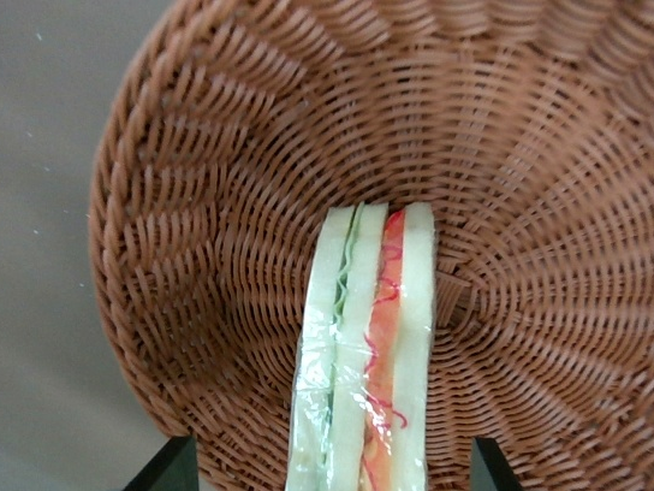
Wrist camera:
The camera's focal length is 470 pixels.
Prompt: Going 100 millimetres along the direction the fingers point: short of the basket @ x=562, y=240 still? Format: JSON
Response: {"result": false}

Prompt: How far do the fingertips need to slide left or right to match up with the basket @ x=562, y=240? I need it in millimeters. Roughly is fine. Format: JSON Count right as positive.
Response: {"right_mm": 96}

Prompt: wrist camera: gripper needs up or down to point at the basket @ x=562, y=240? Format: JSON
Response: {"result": "up"}

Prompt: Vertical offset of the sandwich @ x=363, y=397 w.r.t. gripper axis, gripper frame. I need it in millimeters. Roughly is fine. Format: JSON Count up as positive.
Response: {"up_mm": 15}

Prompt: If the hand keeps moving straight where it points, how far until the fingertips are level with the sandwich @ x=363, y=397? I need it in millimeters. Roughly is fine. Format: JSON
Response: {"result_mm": 6}

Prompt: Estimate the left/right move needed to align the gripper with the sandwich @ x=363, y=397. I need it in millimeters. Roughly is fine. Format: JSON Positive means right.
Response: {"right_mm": 9}

